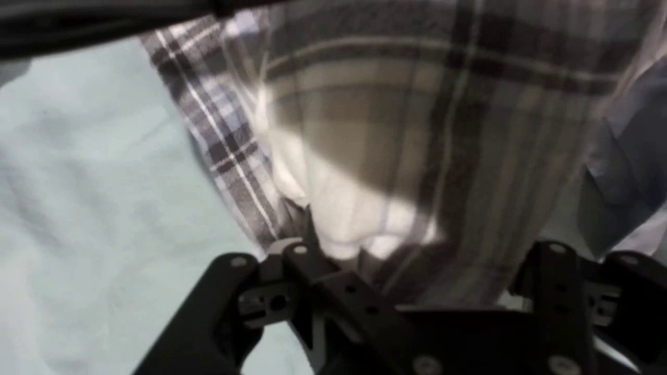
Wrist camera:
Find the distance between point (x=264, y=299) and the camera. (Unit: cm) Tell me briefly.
Point (x=264, y=299) is at a depth of 11.4 cm.

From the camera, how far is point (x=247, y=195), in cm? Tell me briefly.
In camera coordinates, point (x=247, y=195) has a depth of 17.5 cm.

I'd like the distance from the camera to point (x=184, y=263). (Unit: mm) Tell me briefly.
The z-distance from the camera to point (x=184, y=263) is 200 mm.

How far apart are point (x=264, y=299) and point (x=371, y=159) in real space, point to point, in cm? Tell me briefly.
The vector from point (x=264, y=299) to point (x=371, y=159) has a length of 5.2 cm.

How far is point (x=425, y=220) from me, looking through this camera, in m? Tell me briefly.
The z-distance from the camera to point (x=425, y=220) is 0.116 m.

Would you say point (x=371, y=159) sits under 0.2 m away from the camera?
yes

